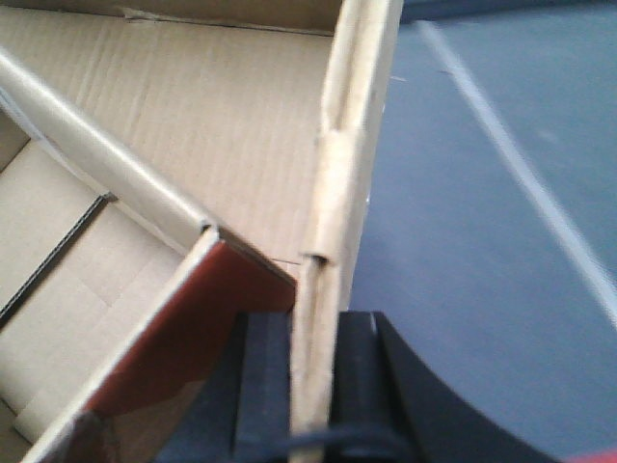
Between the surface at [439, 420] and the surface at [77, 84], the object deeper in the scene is the surface at [77, 84].
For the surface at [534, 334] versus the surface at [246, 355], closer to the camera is the surface at [246, 355].
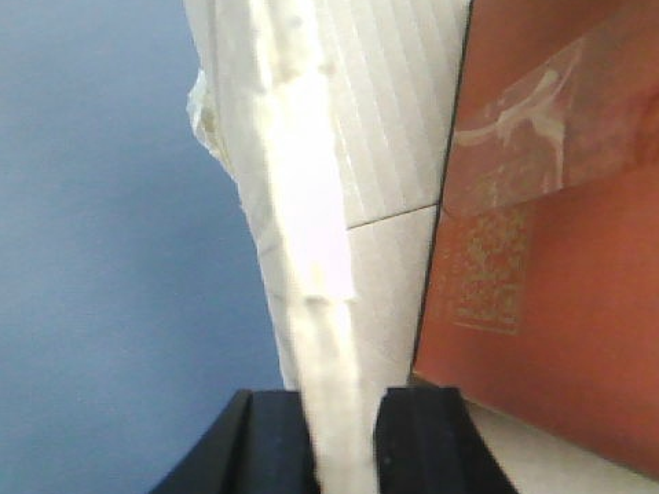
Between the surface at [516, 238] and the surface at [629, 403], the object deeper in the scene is the surface at [516, 238].
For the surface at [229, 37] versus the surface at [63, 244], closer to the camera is the surface at [229, 37].
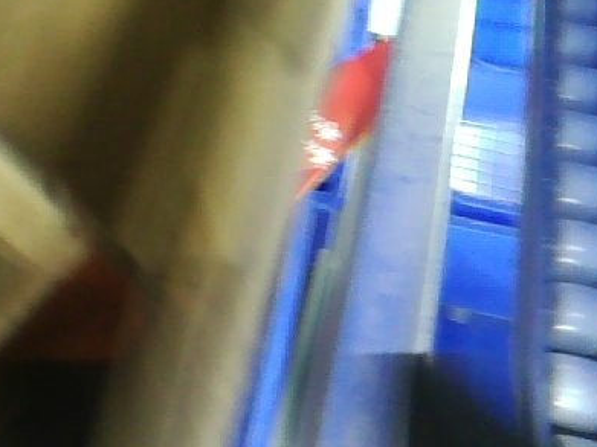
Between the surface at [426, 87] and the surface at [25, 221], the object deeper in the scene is the surface at [426, 87].
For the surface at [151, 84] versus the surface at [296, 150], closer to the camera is the surface at [296, 150].
